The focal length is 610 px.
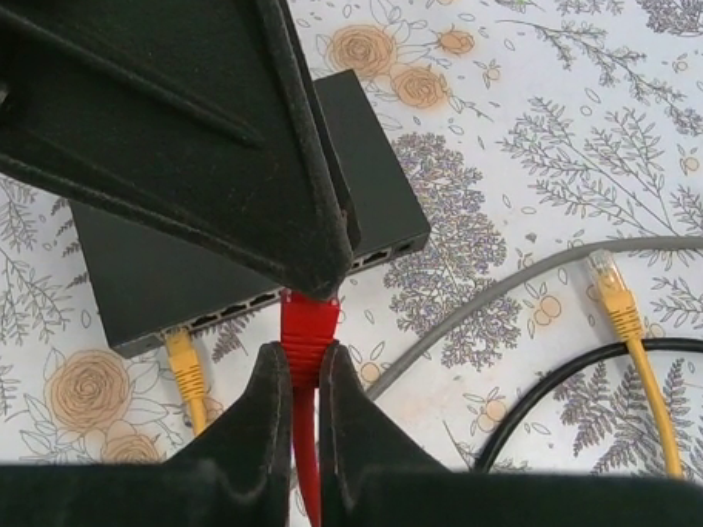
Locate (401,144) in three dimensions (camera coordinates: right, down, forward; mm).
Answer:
(27, -65, 335)

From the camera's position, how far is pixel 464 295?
0.31m

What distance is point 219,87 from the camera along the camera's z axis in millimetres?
108

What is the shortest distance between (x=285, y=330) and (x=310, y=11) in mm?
281

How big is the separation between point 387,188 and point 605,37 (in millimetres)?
177

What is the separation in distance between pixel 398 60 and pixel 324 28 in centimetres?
4.9

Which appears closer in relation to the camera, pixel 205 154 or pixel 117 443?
pixel 205 154

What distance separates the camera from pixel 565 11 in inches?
14.65

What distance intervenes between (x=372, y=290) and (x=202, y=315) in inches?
3.34

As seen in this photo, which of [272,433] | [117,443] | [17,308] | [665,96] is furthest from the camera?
[665,96]

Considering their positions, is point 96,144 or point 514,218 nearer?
point 96,144

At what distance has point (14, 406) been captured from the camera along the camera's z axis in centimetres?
27.6

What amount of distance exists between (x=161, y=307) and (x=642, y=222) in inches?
9.72

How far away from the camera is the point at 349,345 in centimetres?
29.4

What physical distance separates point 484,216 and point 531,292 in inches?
1.80

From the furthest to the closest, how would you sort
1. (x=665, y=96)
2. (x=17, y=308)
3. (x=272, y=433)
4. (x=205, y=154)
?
(x=665, y=96) → (x=17, y=308) → (x=205, y=154) → (x=272, y=433)

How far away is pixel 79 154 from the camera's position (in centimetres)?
10.9

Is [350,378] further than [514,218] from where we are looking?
No

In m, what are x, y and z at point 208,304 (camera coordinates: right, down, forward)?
(-0.065, 0.019, 0.272)

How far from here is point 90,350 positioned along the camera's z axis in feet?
0.94

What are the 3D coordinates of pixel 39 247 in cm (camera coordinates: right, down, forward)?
(-16.2, -0.8, 30.5)

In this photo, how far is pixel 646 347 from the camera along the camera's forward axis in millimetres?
293

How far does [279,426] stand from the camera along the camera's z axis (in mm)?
94
